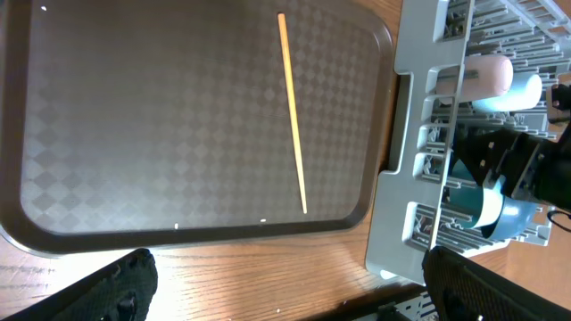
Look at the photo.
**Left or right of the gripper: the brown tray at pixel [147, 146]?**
left

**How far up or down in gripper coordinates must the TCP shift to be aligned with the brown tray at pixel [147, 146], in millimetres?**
35 down

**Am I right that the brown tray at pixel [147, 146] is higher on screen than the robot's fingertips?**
yes

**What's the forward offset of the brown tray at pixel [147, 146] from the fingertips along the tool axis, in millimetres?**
179

